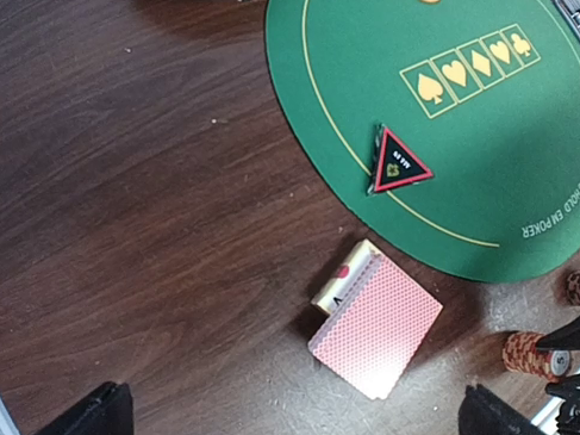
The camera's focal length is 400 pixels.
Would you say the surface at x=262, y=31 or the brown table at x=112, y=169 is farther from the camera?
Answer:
the surface at x=262, y=31
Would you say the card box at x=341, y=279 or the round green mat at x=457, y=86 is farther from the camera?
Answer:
the round green mat
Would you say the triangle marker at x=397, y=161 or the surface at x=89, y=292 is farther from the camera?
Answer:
the triangle marker at x=397, y=161
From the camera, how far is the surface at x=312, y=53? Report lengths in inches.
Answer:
14.0 in
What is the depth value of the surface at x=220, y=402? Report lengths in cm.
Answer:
29.0 cm
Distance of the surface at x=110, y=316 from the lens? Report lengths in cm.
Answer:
28.6 cm
